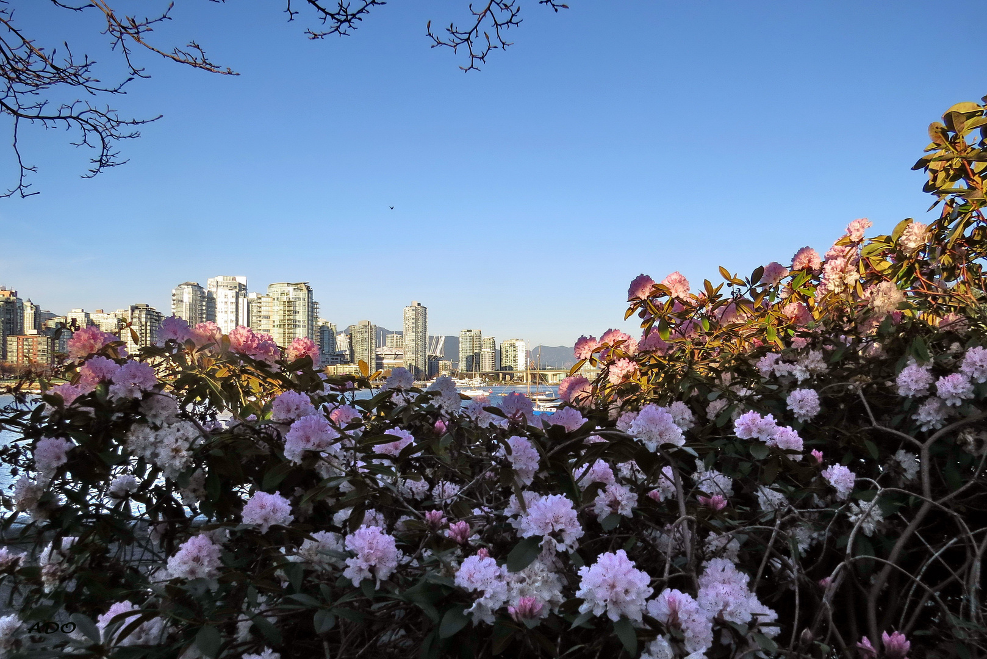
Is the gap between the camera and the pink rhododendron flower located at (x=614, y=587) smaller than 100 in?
Yes
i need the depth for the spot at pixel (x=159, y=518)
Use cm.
170.6 cm
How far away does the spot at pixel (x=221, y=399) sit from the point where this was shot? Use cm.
179.2 cm
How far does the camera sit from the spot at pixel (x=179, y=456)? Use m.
1.623 m
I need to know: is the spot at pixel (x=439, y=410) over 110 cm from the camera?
Yes
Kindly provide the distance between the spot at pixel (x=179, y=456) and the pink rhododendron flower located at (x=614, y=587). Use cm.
101.7 cm
